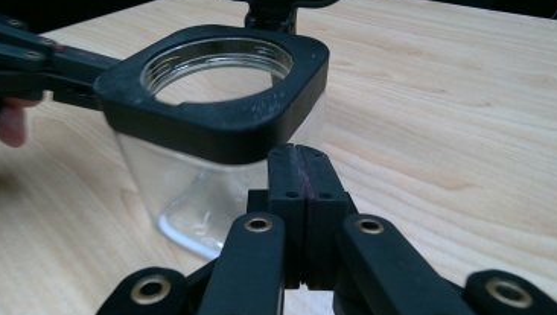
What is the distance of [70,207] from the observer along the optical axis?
0.178 meters

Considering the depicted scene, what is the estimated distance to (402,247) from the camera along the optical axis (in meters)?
0.065

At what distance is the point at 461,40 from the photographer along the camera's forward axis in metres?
0.346

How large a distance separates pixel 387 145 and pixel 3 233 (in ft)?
0.734

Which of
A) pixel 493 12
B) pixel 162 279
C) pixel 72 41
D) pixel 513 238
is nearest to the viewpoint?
pixel 162 279

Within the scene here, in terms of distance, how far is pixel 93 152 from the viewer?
0.216m

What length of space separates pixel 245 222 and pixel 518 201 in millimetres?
170

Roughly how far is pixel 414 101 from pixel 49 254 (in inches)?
10.00

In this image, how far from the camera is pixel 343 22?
39.5 centimetres

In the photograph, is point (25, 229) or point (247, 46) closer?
point (247, 46)

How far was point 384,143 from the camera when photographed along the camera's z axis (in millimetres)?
217

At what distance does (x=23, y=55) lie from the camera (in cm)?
13.9

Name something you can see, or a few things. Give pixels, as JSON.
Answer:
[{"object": "collar", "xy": [212, 116]}]

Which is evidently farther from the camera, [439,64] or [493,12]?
[493,12]

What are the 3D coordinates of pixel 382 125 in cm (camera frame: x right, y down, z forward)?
(7.2, -2.2, 23.2)

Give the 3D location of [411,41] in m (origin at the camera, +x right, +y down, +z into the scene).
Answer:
(0.137, -0.119, 0.345)

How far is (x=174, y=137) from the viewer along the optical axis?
0.296 feet

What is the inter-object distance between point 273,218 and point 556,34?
424mm
